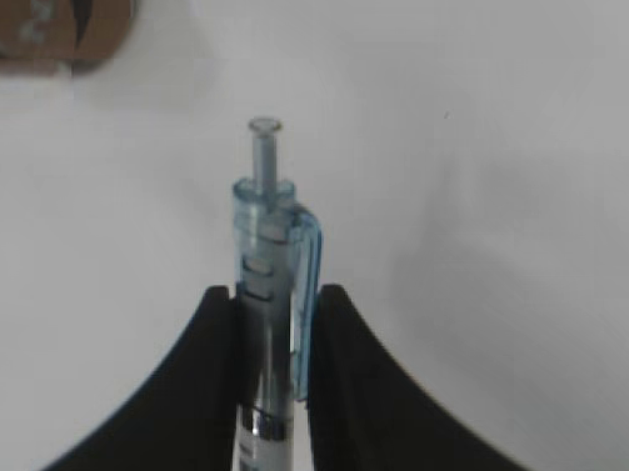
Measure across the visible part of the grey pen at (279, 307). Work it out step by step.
Physical span ≈ 1.3 cm
Edges: (240, 308), (313, 307)
Span in the image = √((313 - 240)² + (308 - 307)²) = 73 px
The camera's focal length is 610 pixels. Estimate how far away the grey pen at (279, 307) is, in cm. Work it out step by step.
Depth = focal length · physical span / span in the image = 610 · 1.3 / 73 = 10.9 cm
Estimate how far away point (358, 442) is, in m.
0.069
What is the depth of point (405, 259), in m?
0.223
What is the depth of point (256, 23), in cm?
21.7
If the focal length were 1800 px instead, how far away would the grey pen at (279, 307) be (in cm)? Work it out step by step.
Depth = focal length · physical span / span in the image = 1800 · 1.3 / 73 = 32.1 cm
